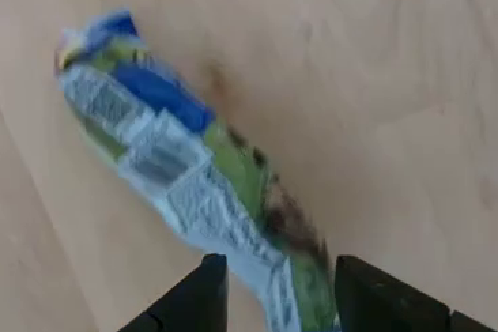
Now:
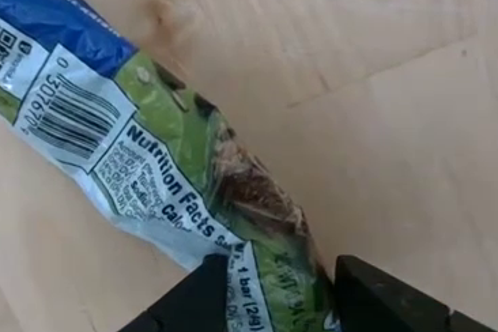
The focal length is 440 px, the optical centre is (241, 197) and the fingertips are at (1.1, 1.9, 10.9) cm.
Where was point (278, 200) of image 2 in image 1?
[308, 227]
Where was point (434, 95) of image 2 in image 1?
[420, 140]
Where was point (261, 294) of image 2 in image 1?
[293, 295]
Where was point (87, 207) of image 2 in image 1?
[157, 221]
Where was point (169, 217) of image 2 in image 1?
[228, 235]
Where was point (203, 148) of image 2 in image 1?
[257, 187]
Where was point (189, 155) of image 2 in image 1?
[247, 191]
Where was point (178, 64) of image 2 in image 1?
[231, 112]
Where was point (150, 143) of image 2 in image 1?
[218, 181]
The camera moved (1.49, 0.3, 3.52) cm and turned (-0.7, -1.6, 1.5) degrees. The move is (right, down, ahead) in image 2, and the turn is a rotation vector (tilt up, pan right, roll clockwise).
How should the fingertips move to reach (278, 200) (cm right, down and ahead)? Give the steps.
In image 1: (308, 227)
Lens distortion: small
Corrected for the turn = (308, 227) rotated by (0.7, 1.6, -1.5) degrees = (321, 220)
Shift in x = 321 - 278 = 43 px
Pixels from centre = 321 - 241 = 80 px
Depth = (focal length × move right - pixels from centre × move ahead) / shift = (440 × 1.49 - 80 × 3.52) / 43 = (655.6 - 281.6) / 43 = 374 / 43 = 8.7 cm
Right of the camera = (x - centre x) × depth / focal length = (278 - 241) × 8.7 / 440 = 0.7 cm
Down from the camera = (y - centre y) × depth / focal length = (200 - 197) × 8.7 / 440 = 0.1 cm
Offset = (right, down, depth) - fingertips = (0.7, 0.1, 8.7) - (1.1, 1.9, 10.9) = (-0.4, -1.8, -2.2) cm
Would closing now pinch that exact spot? no
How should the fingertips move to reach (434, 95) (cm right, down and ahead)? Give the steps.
In image 1: (420, 140)
Lens distortion: small
Corrected for the turn = (420, 140) rotated by (0.7, 1.6, -1.5) degrees = (433, 129)
Shift in y = 129 - 95 = 34 px
Pixels from centre = 129 - 197 = -68 px
Depth = (focal length × move down - pixels from centre × move ahead) / shift = (440 × 0.3 - (-68) × 3.52) / 34 = (132 - (-239.36)) / 34 = 371.36 / 34 = 10.9 cm
Right of the camera = (x - centre x) × depth / focal length = (434 - 241) × 10.9 / 440 = 4.8 cm
Down from the camera = (y - centre y) × depth / focal length = (95 - 197) × 10.9 / 440 = -2.5 cm
Offset = (right, down, depth) - fingertips = (4.8, -2.5, 10.9) - (1.1, 1.9, 10.9) = (3.7, -4.4, 0.0) cm
Would closing now pinch that exact spot? no
